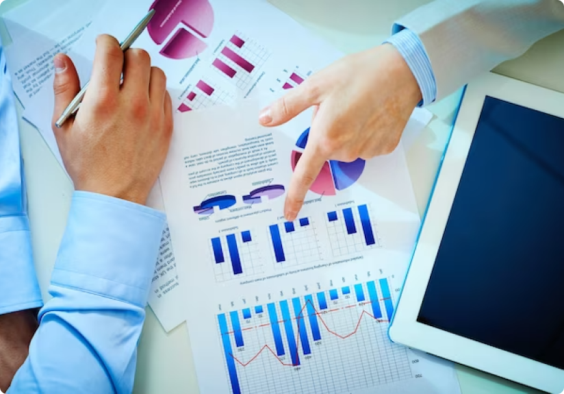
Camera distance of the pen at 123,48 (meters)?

Maybe 0.665 m.

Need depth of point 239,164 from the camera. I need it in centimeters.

Roughly 67.8 cm from the viewpoint.

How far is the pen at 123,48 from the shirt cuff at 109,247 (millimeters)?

172 mm

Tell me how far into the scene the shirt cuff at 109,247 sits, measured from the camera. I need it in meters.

Its depth is about 0.635 m.

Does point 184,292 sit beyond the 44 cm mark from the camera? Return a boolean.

true

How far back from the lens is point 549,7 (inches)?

The depth is 25.1 in.

